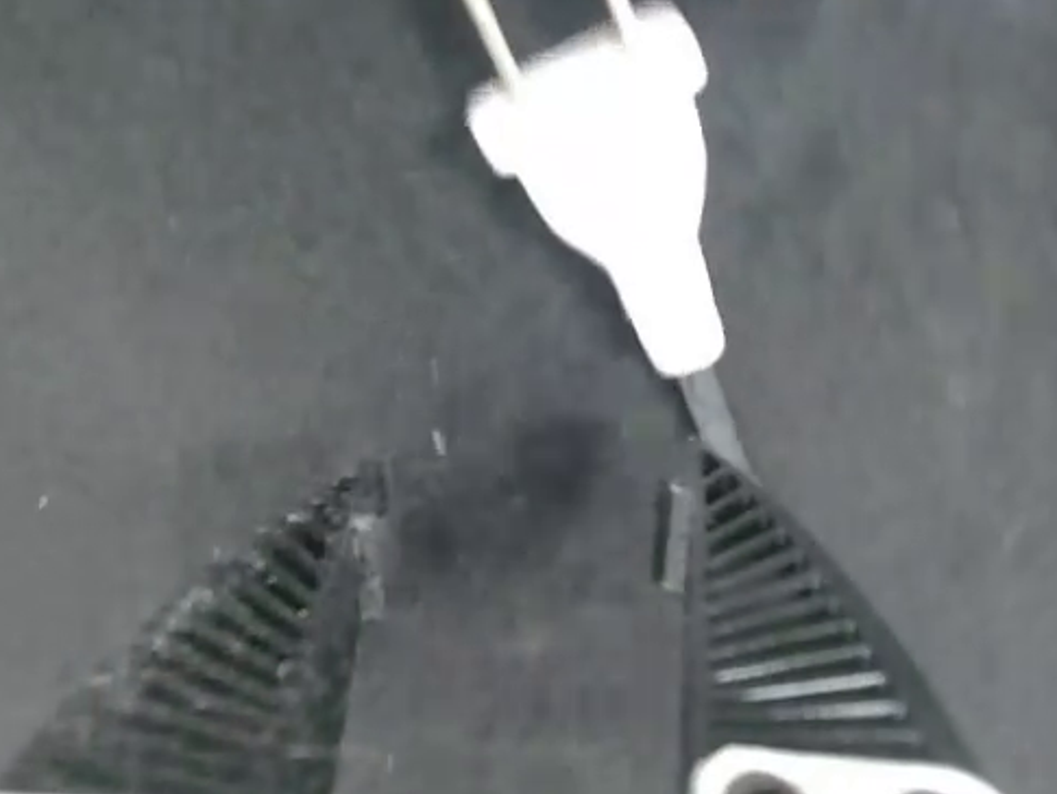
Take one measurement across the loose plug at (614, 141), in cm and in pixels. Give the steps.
True span: about 2.1 cm
Edges: (526, 190), (698, 95)
Apparent span = sqrt((698 - 526)^2 + (190 - 95)^2) = 196 px
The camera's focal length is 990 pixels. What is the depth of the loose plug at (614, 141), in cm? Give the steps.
Distance from the camera = focal length * true span / apparent span = 990 * 2.1 / 196 = 10.6 cm
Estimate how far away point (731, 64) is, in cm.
11.3
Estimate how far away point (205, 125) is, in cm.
11.3
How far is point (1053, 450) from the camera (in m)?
0.14
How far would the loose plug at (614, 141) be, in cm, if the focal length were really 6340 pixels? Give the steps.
Distance from the camera = focal length * true span / apparent span = 6340 * 2.1 / 196 = 67.9 cm
